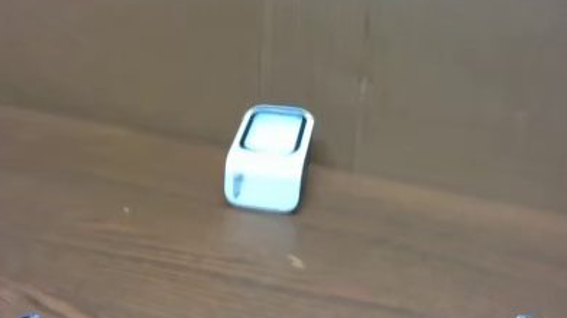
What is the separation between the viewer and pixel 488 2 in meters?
0.531

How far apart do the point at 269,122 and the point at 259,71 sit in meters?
0.120

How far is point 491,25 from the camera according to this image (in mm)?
539

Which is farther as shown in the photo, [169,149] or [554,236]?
[169,149]

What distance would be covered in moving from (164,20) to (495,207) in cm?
53.5

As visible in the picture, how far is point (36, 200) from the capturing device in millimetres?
551

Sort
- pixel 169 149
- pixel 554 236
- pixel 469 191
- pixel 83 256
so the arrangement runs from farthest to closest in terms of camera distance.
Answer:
pixel 169 149 → pixel 469 191 → pixel 554 236 → pixel 83 256

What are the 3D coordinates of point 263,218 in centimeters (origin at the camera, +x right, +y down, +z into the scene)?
(-2.2, 6.8, 53.2)

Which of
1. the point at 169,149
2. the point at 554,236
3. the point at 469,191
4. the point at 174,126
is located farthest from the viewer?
the point at 174,126

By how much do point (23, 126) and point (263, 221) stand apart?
510 mm

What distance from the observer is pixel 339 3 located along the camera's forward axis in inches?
23.56

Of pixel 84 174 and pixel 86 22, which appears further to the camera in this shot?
pixel 86 22

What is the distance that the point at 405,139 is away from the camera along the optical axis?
624 mm

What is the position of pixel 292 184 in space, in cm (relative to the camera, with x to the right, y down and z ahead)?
(1.0, 2.9, 52.9)

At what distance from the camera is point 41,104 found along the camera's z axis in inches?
35.55

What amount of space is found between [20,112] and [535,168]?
0.845m

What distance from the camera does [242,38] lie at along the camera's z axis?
67.0 cm

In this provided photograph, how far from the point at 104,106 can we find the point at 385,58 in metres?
0.502

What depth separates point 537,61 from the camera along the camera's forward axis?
20.95 inches

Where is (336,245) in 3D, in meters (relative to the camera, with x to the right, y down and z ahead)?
(0.055, 0.090, 0.490)

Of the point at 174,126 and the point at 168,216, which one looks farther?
the point at 174,126

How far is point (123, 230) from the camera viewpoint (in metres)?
0.498

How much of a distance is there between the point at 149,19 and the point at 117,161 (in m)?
0.228
